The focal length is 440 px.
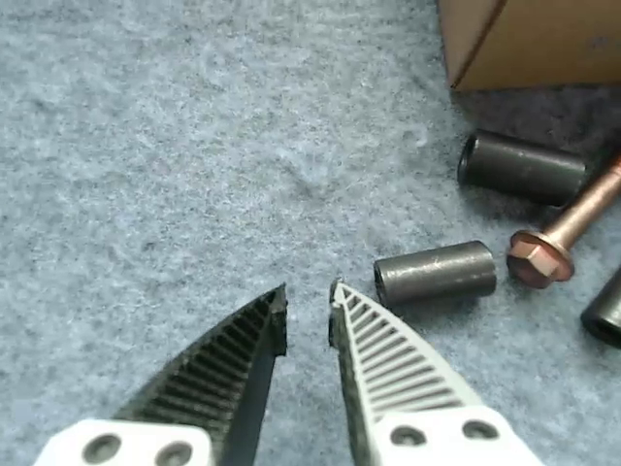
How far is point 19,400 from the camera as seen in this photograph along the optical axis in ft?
0.48

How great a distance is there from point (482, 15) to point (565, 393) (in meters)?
0.12

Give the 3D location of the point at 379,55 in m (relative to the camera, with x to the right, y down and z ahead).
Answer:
(0.026, -0.066, 0.165)

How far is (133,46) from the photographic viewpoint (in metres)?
0.17

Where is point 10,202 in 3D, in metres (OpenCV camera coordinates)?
(-0.110, -0.011, 0.160)

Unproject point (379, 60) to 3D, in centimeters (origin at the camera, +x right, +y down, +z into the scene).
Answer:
(2.6, -6.4, 16.5)

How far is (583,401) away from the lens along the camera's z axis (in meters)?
0.14

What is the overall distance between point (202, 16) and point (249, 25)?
0.02 metres

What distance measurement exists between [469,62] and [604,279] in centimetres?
8.5

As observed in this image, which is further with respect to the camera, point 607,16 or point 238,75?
point 238,75

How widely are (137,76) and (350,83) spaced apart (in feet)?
0.27

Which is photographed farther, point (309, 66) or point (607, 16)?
point (309, 66)

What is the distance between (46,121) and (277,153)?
0.294 ft

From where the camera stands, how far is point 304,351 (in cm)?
14.4

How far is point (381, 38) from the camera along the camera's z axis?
0.546 ft

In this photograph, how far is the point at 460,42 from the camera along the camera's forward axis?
0.15 metres

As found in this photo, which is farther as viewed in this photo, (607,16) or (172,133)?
(172,133)

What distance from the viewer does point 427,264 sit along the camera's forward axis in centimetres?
13.3

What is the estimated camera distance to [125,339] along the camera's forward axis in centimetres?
14.8

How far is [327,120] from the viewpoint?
16.1cm

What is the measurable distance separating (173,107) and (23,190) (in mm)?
62
